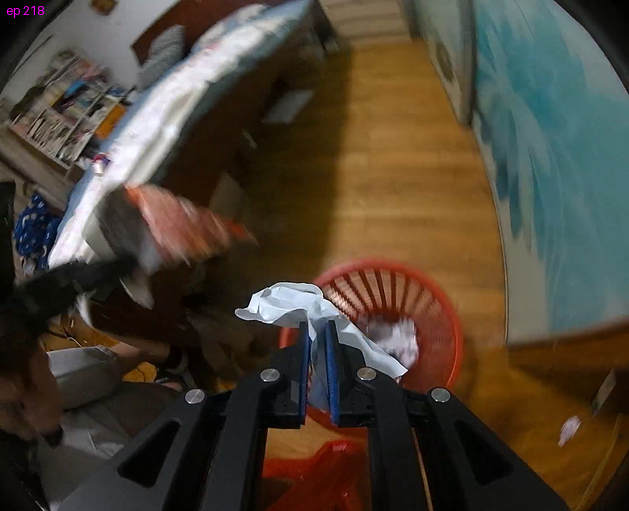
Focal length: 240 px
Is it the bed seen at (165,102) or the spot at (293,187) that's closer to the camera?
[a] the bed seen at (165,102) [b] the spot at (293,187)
[a]
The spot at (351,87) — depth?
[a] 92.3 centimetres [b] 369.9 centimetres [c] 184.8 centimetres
[a]
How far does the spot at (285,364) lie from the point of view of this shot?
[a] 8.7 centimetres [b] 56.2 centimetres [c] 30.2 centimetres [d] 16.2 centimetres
[a]
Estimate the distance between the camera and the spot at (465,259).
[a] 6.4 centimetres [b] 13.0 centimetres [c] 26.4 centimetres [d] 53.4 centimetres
[d]
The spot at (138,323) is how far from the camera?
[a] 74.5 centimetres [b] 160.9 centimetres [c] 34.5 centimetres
[c]
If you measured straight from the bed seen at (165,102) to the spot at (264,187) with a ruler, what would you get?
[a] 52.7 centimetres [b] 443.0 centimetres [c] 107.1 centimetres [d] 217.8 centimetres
[a]
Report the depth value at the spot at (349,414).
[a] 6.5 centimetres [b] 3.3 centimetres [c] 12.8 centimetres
[a]
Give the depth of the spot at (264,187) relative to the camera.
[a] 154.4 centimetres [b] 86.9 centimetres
[b]
